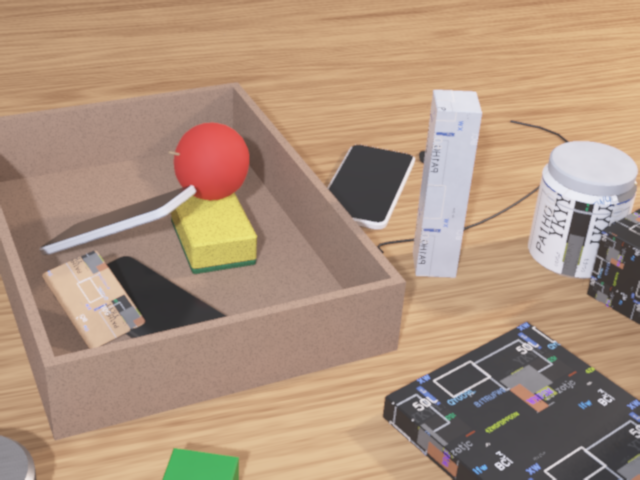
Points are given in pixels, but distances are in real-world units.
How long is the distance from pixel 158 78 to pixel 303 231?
402 mm

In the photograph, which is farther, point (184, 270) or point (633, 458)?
point (184, 270)

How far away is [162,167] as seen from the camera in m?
1.13

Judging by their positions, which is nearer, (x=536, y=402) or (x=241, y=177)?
(x=536, y=402)

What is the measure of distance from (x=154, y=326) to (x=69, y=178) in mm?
282

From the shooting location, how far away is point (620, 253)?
36.67 inches

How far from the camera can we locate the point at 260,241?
101.9cm

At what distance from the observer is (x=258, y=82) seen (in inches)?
52.11

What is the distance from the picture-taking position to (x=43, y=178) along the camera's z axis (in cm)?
109.6

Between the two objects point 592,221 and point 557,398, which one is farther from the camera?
point 592,221

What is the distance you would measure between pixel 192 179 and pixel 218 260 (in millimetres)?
81

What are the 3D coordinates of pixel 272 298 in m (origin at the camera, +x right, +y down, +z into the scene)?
(-0.044, 0.054, 0.944)

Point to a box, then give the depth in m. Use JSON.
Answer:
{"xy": [446, 182], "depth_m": 0.930}

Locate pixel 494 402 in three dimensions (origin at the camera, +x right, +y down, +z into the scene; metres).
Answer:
(0.139, 0.130, 0.815)

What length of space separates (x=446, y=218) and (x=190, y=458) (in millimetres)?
349

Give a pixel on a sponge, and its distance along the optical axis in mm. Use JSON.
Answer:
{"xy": [214, 234], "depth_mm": 964}

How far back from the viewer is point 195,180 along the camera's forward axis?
970mm

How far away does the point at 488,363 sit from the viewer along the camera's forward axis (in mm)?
853

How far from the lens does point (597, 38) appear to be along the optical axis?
1.51m
